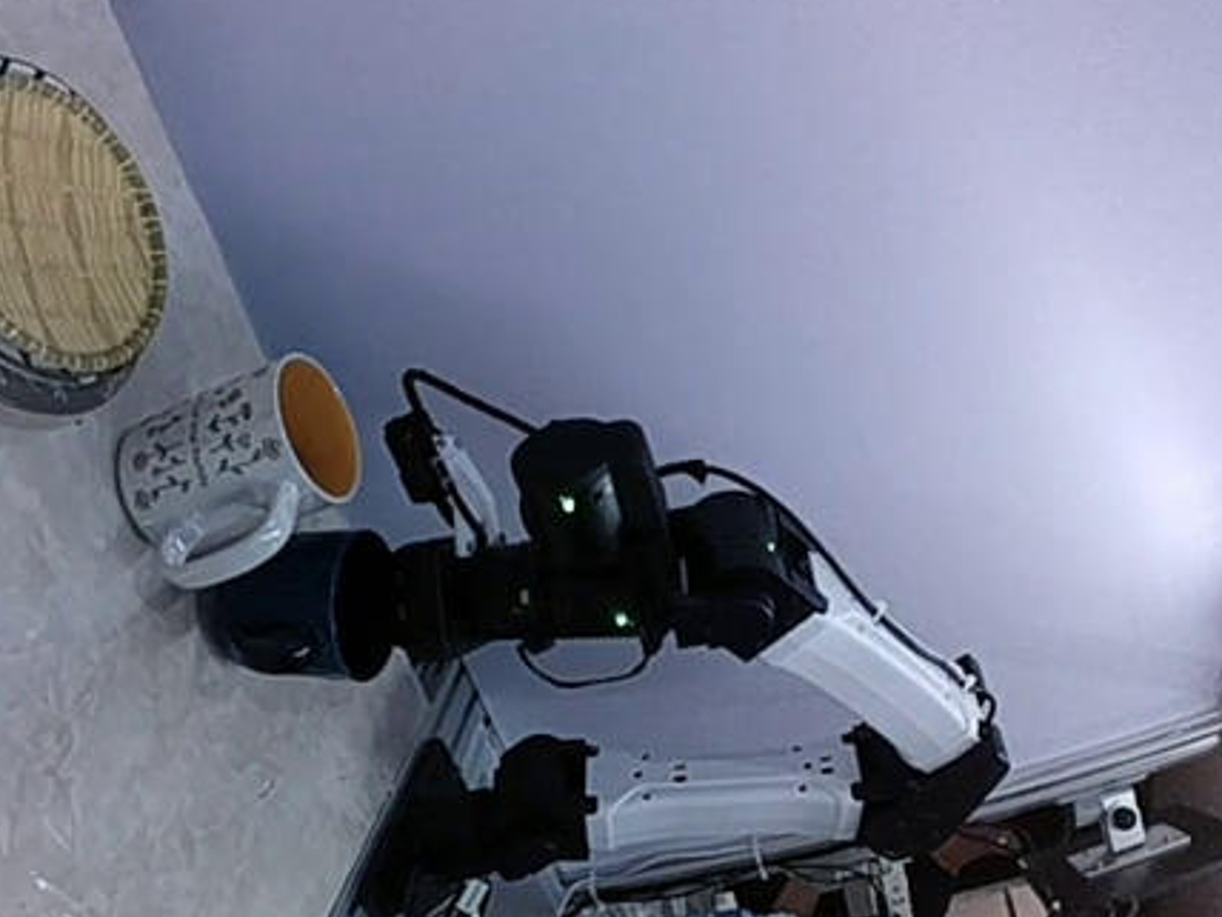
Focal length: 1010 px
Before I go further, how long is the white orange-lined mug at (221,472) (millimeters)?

roughly 140 millimeters

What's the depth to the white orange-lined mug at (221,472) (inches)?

roughly 20.9 inches

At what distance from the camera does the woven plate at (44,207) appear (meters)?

roughly 0.508 meters

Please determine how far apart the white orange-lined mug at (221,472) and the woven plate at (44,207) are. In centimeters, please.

roughly 18.4 centimeters

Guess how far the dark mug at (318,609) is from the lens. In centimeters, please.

roughly 55.7 centimeters

